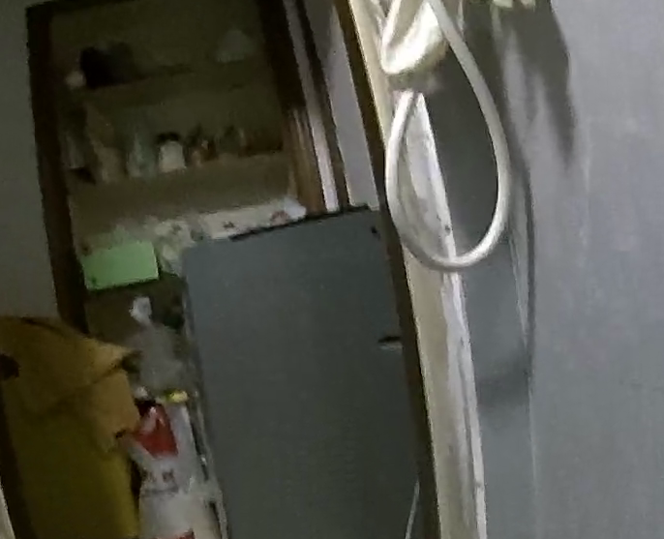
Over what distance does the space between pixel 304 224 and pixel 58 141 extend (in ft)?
4.083

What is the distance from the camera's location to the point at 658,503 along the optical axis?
0.538m

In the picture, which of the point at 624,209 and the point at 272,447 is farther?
the point at 272,447

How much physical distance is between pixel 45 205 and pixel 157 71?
65.0 cm

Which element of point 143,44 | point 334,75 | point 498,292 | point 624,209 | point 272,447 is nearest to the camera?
point 624,209

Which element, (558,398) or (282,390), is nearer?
(558,398)

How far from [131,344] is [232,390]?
763mm

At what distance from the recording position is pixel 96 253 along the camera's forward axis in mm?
1875

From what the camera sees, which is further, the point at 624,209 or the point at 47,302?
the point at 47,302

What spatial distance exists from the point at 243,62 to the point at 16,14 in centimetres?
91.4

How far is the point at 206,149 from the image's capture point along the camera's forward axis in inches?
82.49

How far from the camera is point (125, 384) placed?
64.98 inches

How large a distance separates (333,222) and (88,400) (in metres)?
0.929

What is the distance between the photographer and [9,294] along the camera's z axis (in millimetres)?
1841

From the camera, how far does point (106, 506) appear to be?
1579 millimetres

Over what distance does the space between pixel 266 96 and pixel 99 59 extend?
0.652 m

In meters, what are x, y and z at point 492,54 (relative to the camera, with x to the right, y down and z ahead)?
(0.230, -0.318, 0.799)

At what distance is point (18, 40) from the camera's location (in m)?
1.954

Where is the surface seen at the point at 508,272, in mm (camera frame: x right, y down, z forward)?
(256, -5, 846)

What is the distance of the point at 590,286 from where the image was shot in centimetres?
66.1

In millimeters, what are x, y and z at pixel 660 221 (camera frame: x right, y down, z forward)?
(323, -67, 527)

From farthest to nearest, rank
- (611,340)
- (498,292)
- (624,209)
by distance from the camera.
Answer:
(498,292), (611,340), (624,209)

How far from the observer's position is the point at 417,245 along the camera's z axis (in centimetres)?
72.6
